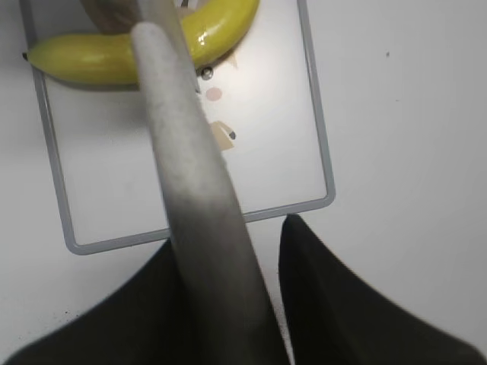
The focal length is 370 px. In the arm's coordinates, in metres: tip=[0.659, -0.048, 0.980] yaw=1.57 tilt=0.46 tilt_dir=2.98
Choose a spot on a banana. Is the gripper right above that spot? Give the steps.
Banana: at (78, 58)
Spot straight below the gripper: (241, 246)
Error right in the image ≈ -0.098 m
Error up in the image ≈ 0.106 m
Image right, in the arm's axes = (cos(yaw), sin(yaw)) = (cos(1.57), sin(1.57)) = (0.001, 1.000)
Image up, in the arm's axes = (-sin(yaw), cos(yaw)) = (-1.000, 0.001)
Move = error right · image right + error up · image up = -0.098 · (0.001, 1.000) + 0.106 · (-1.000, 0.001) = (-0.106, -0.098) m
New position = tip + move = (0.659, -0.048) + (-0.106, -0.098) = (0.553, -0.146) m
Distance to move = √((-0.106)² + (-0.098)²) = 0.144 m
Lined up (within 0.02 m)? 0.144 ≥ 0.02, so no
